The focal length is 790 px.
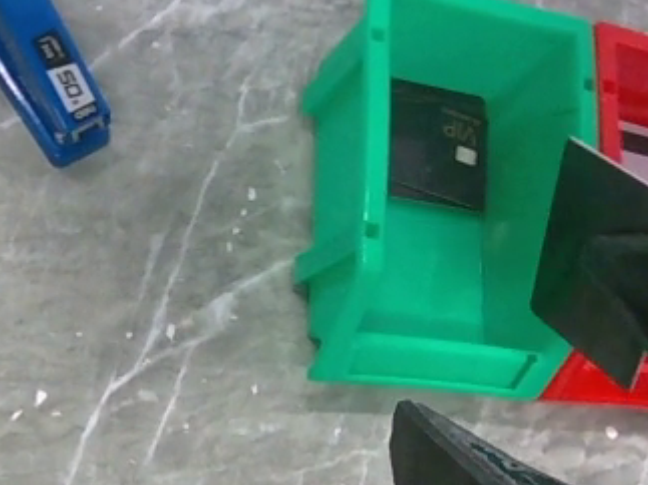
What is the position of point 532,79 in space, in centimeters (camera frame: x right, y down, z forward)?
(10.5, -8.2, 43.3)

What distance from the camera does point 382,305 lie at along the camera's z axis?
41.2 centimetres

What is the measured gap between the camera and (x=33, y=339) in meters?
0.34

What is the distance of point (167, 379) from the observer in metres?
0.36

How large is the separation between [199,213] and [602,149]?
0.628 ft

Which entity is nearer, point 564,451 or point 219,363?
point 219,363

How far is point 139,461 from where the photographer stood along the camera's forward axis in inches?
13.40

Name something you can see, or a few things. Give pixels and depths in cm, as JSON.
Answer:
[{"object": "held card", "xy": [598, 227], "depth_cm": 29.4}, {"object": "green tray", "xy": [448, 317], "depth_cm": 42.6}]

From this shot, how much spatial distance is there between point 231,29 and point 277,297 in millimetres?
144

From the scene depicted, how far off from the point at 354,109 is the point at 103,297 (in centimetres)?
14.3

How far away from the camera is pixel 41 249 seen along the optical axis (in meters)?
0.35

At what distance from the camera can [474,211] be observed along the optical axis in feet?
1.48

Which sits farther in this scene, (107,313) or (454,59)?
(454,59)

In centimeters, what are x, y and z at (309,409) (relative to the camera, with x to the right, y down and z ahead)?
(-0.7, 8.2, 38.2)

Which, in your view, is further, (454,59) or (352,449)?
(454,59)

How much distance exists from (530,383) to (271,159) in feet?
0.55

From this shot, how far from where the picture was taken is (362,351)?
1.163ft

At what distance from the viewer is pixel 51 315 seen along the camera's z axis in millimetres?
342
